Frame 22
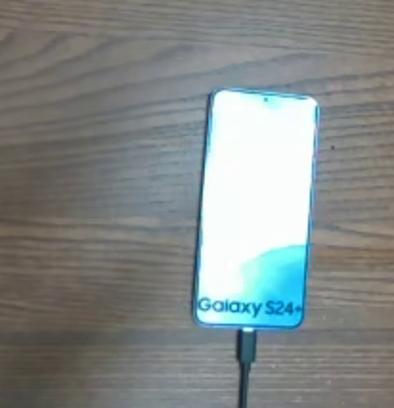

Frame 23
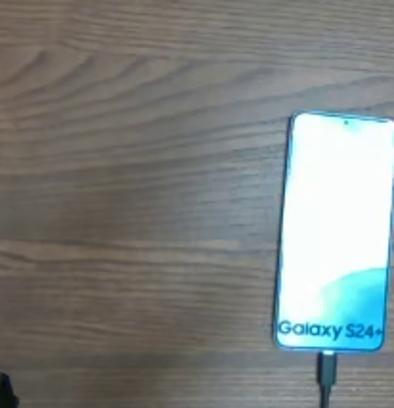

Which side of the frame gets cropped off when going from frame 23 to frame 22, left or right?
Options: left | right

left

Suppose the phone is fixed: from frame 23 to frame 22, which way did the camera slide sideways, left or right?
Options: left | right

right

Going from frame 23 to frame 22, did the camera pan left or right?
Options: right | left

right

